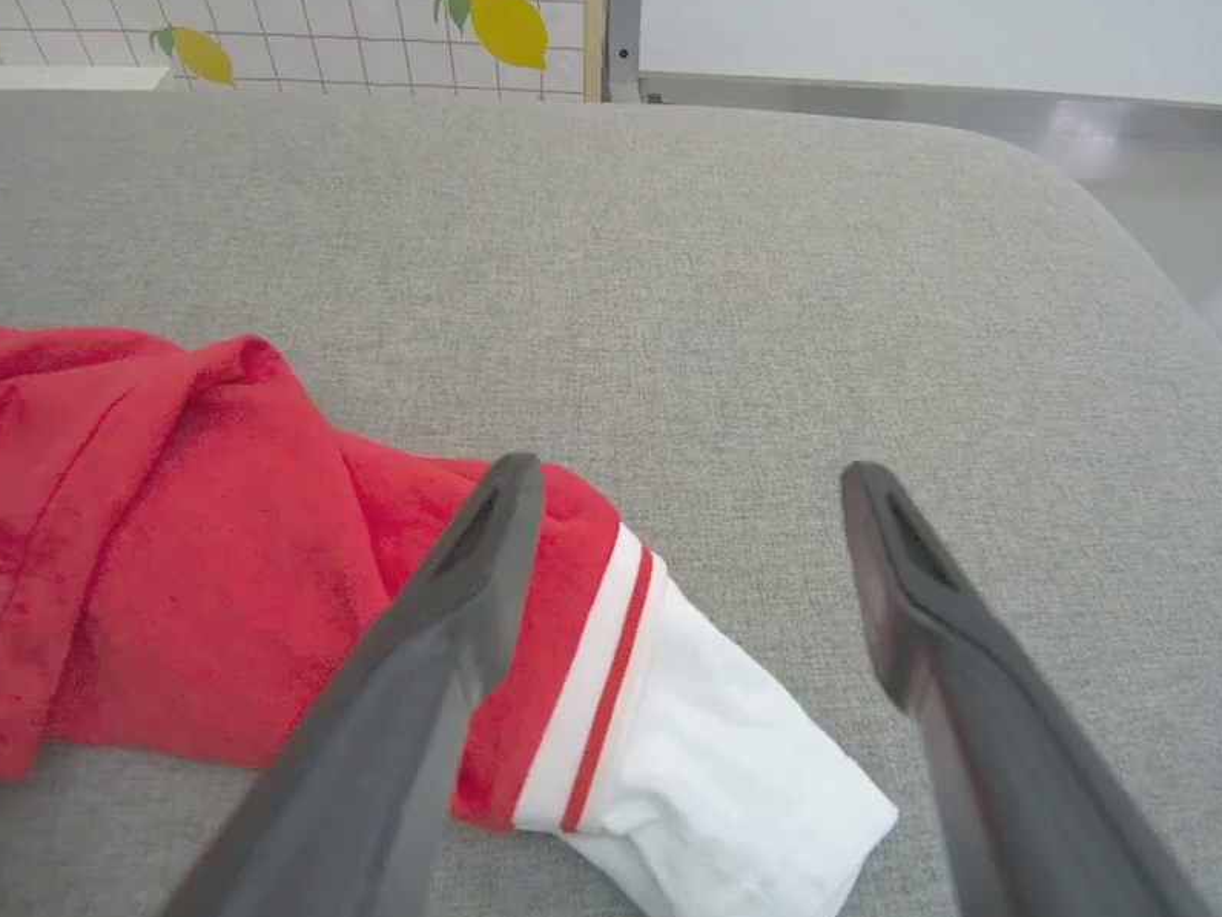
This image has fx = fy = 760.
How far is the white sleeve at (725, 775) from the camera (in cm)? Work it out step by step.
True size ≈ 5.6 cm
Edge pixels: (626, 895), (791, 698)
Size in the image = √((791 - 626)² + (895 - 698)²) = 257 px
Depth = focal length · true size / size in the image = 760 · 5.6 / 257 = 16.6 cm
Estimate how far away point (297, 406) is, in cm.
20.0
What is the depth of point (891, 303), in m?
0.312
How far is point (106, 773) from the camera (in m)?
0.170
